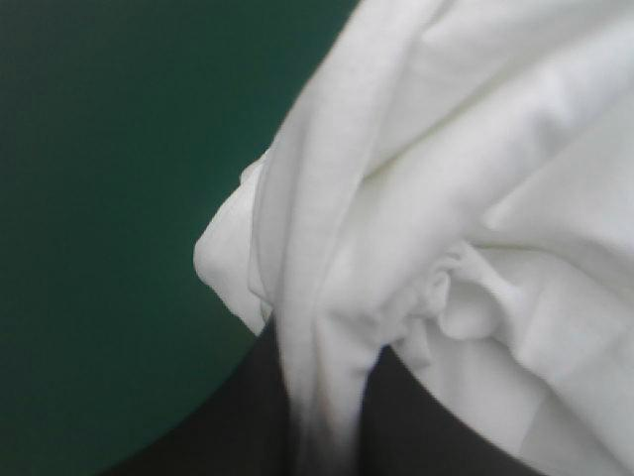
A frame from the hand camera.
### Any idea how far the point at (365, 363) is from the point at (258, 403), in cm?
The distance is about 2.2 centimetres.

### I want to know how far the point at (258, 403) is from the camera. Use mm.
Maybe 78 millimetres.

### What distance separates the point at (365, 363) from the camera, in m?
The point at (365, 363) sits about 0.091 metres away.

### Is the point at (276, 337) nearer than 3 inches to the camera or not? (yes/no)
no

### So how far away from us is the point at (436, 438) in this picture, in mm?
Somewhere near 68 millimetres.

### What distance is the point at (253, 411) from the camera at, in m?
Maybe 0.075 metres.

